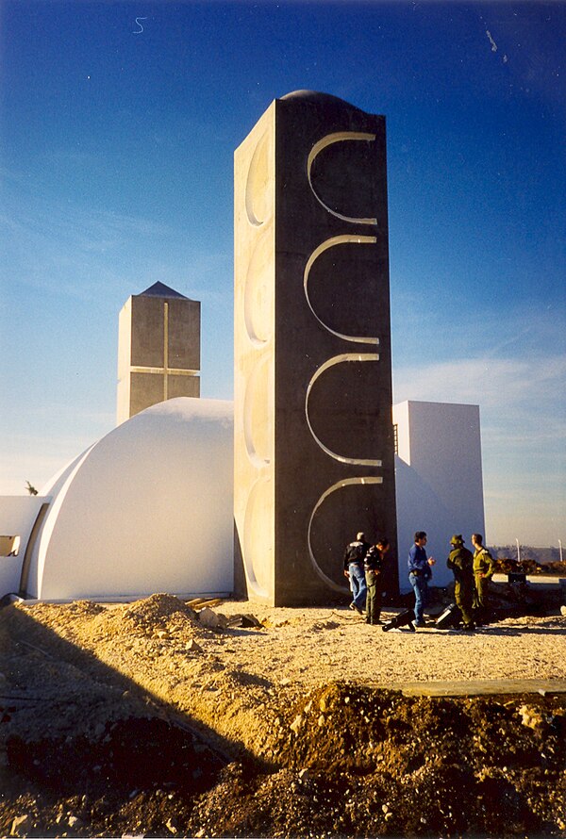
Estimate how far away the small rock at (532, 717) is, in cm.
521.5
